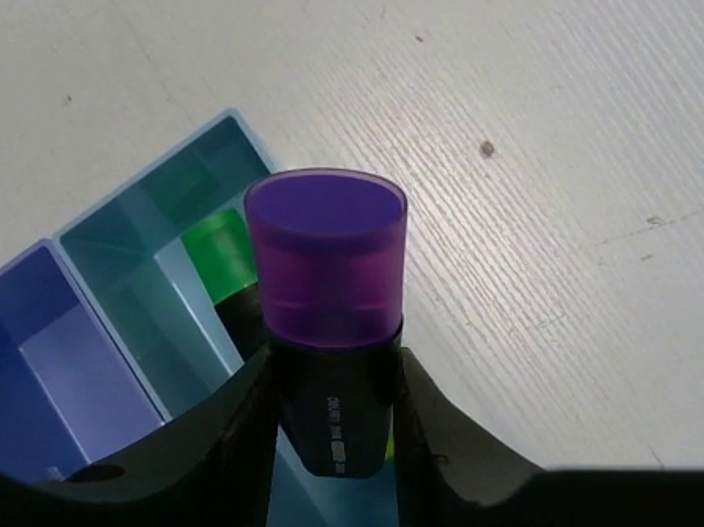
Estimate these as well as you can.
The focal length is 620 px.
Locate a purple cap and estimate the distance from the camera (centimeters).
(327, 261), 10.6cm
